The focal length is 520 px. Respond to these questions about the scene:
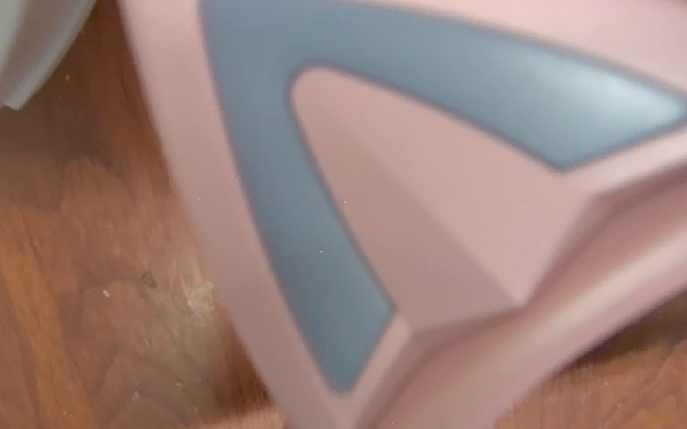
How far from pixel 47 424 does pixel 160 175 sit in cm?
8.1

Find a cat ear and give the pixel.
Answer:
(343, 157)

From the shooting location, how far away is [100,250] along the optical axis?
0.135 metres

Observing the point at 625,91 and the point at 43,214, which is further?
the point at 43,214

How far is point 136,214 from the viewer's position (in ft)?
0.439

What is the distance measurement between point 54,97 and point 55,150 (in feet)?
0.040

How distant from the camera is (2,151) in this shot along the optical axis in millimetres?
119

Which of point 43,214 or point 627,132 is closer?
point 627,132

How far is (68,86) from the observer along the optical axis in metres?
0.118

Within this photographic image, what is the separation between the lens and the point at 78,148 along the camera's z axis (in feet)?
0.406

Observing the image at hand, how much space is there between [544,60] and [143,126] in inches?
4.01

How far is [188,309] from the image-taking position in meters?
0.148

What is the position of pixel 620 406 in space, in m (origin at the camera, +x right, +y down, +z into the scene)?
(0.102, 0.066, 0.208)

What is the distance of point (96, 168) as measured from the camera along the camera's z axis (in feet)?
0.415

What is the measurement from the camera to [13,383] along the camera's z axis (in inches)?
5.66

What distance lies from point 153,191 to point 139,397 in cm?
6.2

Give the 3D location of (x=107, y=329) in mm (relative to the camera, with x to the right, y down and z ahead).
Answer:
(-67, 30, 144)
